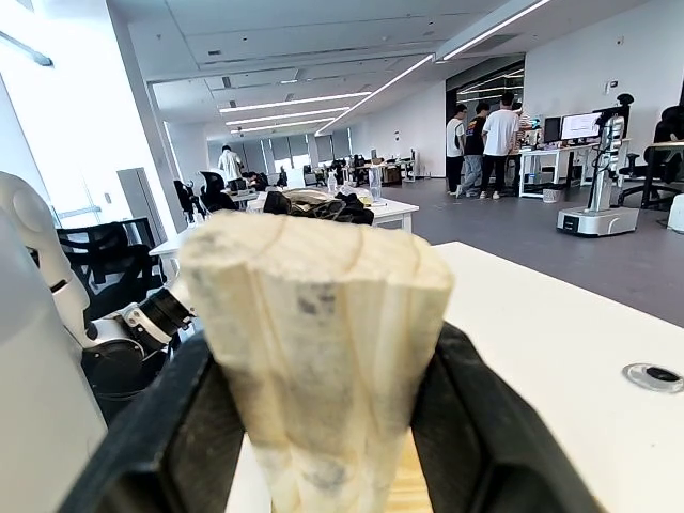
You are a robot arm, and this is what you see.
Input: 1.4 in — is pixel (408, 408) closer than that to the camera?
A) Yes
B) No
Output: B)
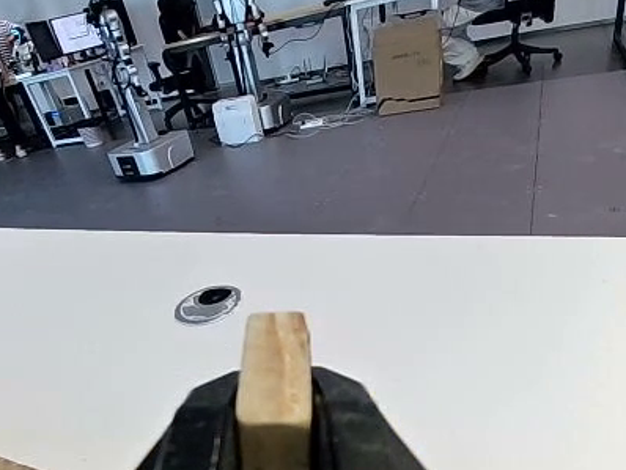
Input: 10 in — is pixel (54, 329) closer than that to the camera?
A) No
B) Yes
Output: A)
